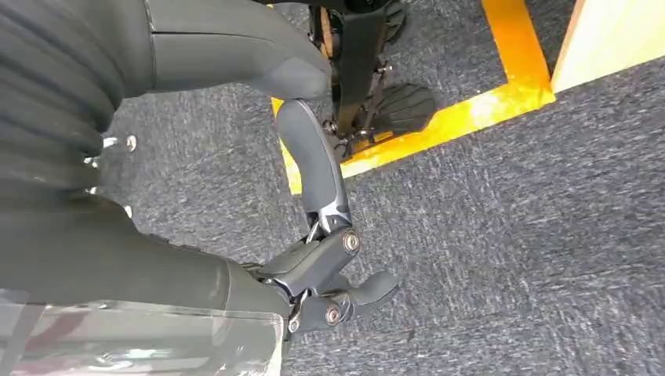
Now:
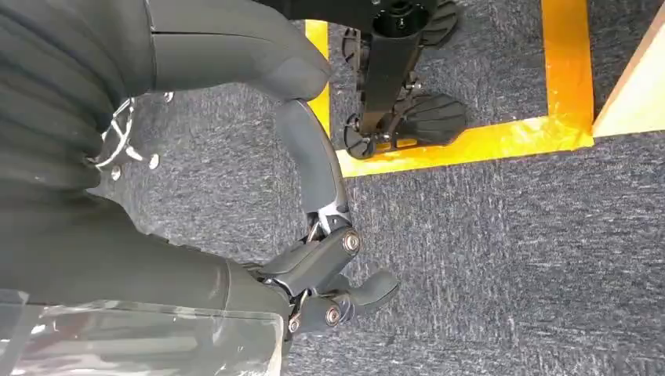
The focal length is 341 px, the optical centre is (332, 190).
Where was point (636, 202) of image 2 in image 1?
[607, 142]
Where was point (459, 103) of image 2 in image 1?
[424, 89]
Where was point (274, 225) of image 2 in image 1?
[266, 248]
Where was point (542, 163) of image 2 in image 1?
[514, 127]
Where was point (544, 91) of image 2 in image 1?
[499, 62]
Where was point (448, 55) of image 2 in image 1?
[403, 48]
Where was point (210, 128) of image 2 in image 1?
[181, 167]
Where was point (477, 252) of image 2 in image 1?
[475, 225]
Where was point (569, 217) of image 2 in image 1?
[552, 170]
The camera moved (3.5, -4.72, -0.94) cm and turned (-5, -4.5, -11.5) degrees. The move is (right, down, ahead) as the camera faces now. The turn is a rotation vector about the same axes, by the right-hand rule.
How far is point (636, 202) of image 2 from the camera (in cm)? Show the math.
Same point in image 1: (607, 142)
Lens distortion: small
Corrected for the turn = (607, 142) rotated by (5, 4.5, 11.5) degrees = (665, 170)
Parallax in y = 170 − 202 = -32 px
Pixels from centre = 170 − 190 = -20 px
Depth = (focal length × move down − pixels from centre × move ahead) ÷ parallax = (341 × (-4.72) − (-20) × (-0.94)) ÷ (-32) = (-1609.52 − 18.8) ÷ (-32) = -1628.32 ÷ (-32) = 50.9 cm
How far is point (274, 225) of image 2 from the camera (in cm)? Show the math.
Same point in image 1: (266, 248)
Lens distortion: small
Corrected for the turn = (266, 248) rotated by (5, 4.5, 11.5) degrees = (287, 206)
Parallax in y = 206 − 225 = -19 px
Pixels from centre = 206 − 190 = 16 px
Depth = (focal length × move down − pixels from centre × move ahead) ÷ parallax = (341 × (-4.72) − 16 × (-0.94)) ÷ (-19) = (-1609.52 − (-15.04)) ÷ (-19) = -1594.48 ÷ (-19) = 83.9 cm
